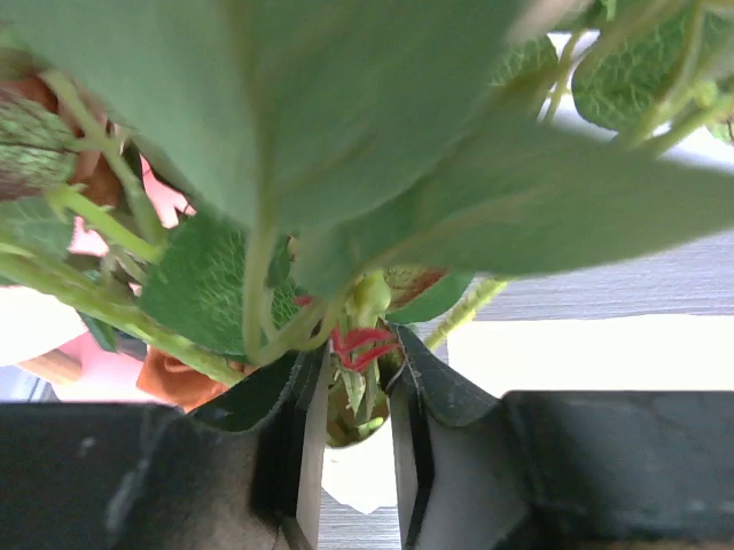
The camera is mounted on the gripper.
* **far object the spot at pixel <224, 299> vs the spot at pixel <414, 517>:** spot at pixel <224, 299>
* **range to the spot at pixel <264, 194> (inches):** 3.8
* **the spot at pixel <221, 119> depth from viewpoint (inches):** 3.2
